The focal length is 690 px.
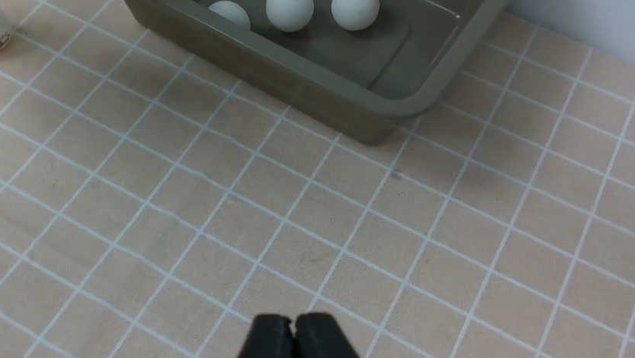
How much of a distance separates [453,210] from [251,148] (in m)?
0.158

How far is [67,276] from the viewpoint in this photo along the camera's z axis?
1.534 ft

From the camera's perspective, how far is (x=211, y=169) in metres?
0.521

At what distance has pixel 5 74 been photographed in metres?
0.551

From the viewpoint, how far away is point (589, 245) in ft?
1.688

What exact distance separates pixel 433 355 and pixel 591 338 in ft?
0.353

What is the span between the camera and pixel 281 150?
534 mm

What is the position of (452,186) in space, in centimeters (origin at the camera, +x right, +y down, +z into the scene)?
(10.1, 0.6, 53.1)

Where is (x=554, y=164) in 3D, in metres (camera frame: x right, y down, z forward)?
(0.181, -0.011, 0.549)

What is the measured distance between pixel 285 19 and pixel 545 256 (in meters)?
0.271

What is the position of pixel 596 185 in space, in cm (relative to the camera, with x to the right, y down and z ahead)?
(20.9, 0.5, 54.2)

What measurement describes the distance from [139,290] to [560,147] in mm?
338

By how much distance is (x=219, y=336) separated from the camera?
0.455 meters

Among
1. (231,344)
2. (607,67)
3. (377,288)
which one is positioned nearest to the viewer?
(231,344)

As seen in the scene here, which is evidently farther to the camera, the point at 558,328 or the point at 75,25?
the point at 75,25

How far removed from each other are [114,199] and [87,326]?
0.096 metres

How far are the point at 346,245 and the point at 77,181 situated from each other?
0.204 metres

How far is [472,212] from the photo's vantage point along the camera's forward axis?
52.0cm

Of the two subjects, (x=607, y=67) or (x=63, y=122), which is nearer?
(x=63, y=122)

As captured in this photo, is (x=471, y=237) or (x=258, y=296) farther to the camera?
(x=471, y=237)

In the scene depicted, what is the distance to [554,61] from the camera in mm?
603

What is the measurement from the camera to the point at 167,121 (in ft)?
1.770

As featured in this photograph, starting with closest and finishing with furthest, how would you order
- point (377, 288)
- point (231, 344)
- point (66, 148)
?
point (231, 344) → point (377, 288) → point (66, 148)
